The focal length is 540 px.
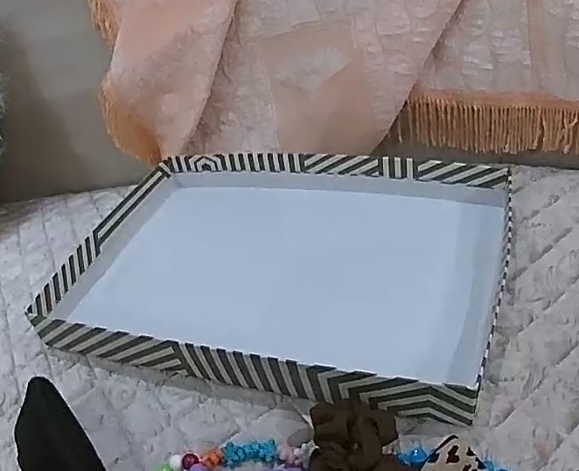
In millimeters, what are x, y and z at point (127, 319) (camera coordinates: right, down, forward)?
(-124, 60, 394)

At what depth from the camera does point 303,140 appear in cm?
50.4

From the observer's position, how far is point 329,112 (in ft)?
1.586

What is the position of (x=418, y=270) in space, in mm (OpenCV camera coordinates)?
(91, 24, 377)

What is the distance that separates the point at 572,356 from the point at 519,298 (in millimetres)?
60

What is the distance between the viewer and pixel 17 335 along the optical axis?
42.1cm

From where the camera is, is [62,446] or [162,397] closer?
[62,446]

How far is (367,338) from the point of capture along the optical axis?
33.2 centimetres

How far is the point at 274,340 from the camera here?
34.6 cm

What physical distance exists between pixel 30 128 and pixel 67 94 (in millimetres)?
76

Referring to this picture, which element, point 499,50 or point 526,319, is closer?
point 526,319

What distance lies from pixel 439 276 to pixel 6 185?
597 mm

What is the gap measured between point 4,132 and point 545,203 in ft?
2.087

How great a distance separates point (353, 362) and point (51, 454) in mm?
187

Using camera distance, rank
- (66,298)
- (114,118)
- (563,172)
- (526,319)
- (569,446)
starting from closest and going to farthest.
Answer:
(569,446)
(526,319)
(66,298)
(563,172)
(114,118)

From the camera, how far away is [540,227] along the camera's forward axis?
397mm

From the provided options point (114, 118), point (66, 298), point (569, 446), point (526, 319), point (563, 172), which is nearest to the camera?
point (569, 446)

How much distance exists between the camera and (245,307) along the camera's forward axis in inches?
14.90

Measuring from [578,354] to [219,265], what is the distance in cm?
27.1

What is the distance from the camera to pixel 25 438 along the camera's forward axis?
0.283 m

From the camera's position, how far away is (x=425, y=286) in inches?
14.26

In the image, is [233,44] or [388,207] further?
[233,44]

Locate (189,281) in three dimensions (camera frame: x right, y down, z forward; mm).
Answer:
(-78, 34, 416)
